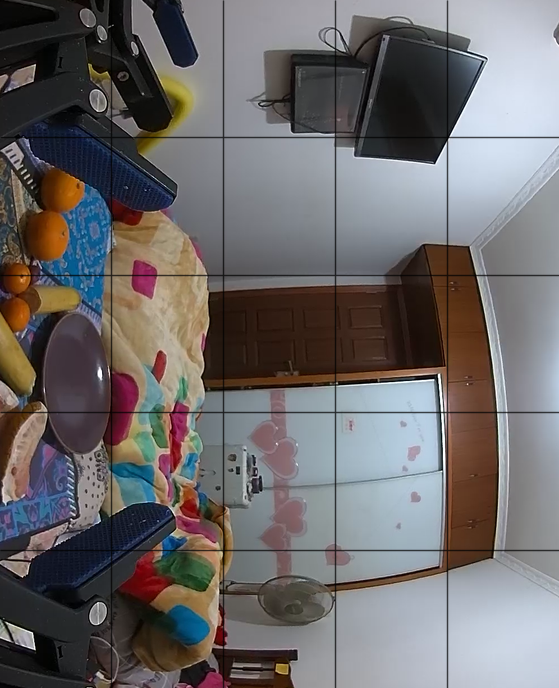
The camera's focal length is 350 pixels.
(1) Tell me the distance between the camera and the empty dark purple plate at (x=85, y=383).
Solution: About 45.6 cm
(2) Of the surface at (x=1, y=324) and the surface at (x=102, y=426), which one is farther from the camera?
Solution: The surface at (x=102, y=426)
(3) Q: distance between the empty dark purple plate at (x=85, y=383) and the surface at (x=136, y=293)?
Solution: About 37.3 cm
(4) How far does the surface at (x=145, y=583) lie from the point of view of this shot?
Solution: About 58.2 cm
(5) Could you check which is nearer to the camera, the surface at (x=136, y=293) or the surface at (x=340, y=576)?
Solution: The surface at (x=136, y=293)
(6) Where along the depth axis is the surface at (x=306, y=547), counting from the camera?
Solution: About 206.4 cm
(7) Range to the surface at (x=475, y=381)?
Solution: About 230.5 cm
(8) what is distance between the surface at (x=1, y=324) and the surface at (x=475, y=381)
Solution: About 270.3 cm
